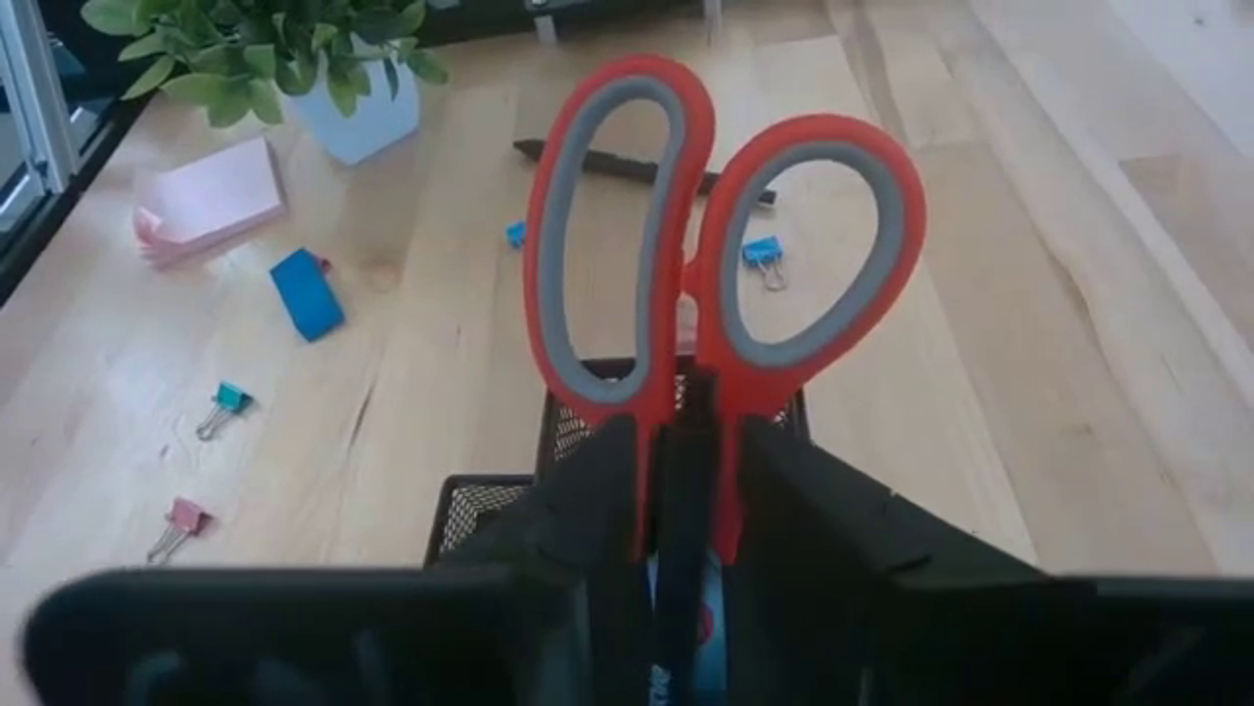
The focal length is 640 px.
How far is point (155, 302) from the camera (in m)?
0.33
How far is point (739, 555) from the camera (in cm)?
10.4
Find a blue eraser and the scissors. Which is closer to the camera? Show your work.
Blue eraser: at (316, 312), depth ≈ 29.5 cm
Scissors: at (759, 371), depth ≈ 11.4 cm
Compare the depths: 11.4 < 29.5
Answer: scissors
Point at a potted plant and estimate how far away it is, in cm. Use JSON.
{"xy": [232, 50], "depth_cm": 28.4}
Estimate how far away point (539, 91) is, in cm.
38.4
